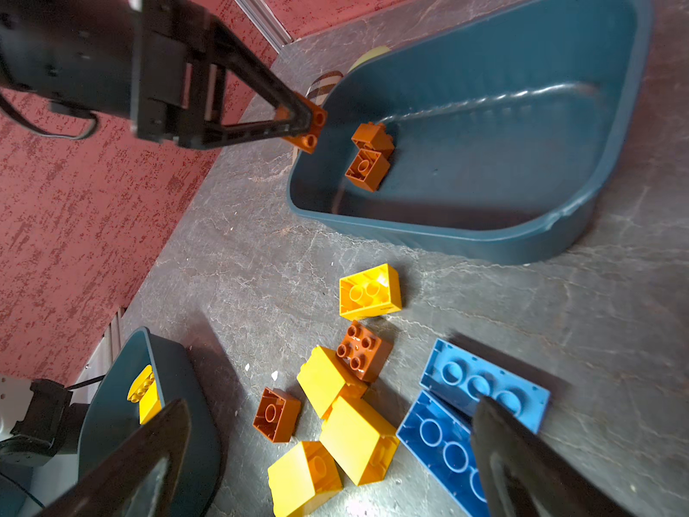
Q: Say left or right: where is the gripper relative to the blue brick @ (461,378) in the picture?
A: left
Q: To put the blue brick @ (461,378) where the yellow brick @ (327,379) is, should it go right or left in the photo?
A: left
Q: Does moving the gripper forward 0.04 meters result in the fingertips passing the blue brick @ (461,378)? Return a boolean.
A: False
